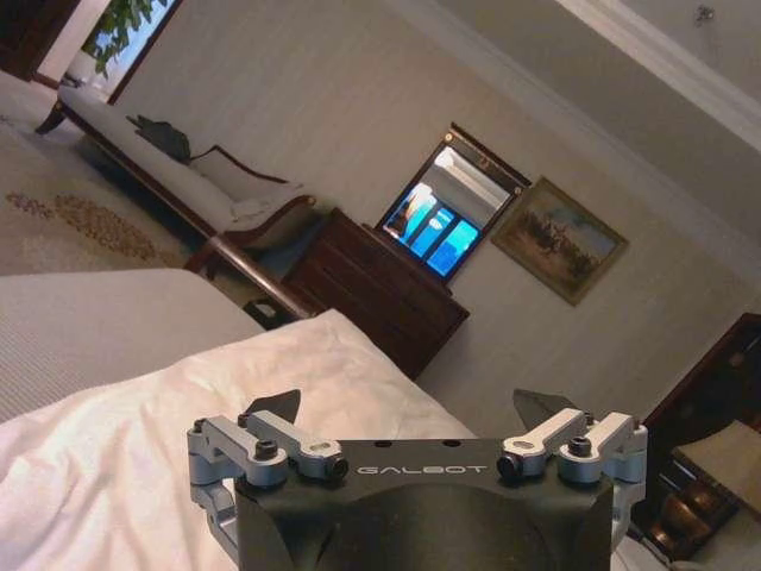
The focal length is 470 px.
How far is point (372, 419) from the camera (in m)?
1.11
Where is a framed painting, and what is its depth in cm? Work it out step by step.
Location: (551, 234)
Endpoints: (515, 207), (602, 275)
Span in the image = √((602 - 515)² + (275 - 207)²) = 110 px
Actual span ≈ 81.4 cm
Depth = focal length × actual span / span in the image = 470 × 81.4 / 110 = 347.8 cm
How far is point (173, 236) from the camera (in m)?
3.21
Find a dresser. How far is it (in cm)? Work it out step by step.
Location: (352, 270)
Endpoints: (312, 242), (445, 342)
Span in the image = √((445 - 312)² + (342 - 242)²) = 166 px
Actual span ≈ 111.7 cm
Depth = focal length × actual span / span in the image = 470 × 111.7 / 166 = 316.3 cm
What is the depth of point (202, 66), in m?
3.67
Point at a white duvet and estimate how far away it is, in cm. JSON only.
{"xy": [96, 496], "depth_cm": 48.5}
